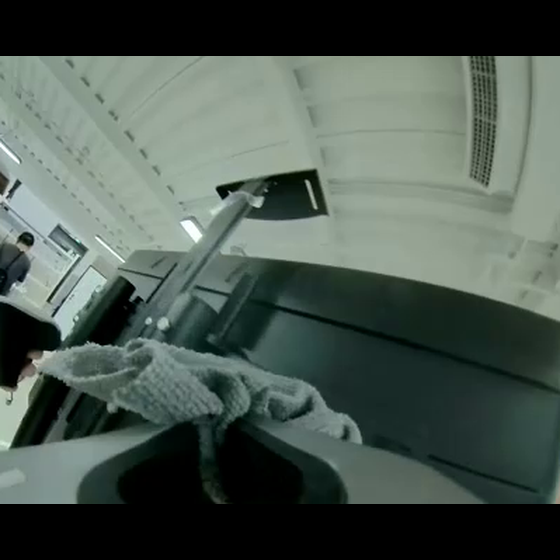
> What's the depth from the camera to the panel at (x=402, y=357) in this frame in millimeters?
237 mm.
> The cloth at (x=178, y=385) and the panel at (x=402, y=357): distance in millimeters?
253 mm.
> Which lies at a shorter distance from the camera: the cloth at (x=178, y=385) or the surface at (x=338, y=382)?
The cloth at (x=178, y=385).
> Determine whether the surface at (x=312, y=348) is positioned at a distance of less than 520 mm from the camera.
Yes.
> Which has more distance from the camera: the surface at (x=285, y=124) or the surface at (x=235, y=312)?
The surface at (x=285, y=124).
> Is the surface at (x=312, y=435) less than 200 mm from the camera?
Yes.
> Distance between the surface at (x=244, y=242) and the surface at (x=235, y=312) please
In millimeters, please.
2277 mm.
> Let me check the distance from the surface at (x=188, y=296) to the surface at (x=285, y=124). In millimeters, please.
1356 mm.
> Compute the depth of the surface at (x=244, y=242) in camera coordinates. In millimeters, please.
2491 mm.
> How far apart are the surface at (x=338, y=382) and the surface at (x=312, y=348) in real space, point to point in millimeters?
55 mm.
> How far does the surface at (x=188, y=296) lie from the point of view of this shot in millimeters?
200 mm.
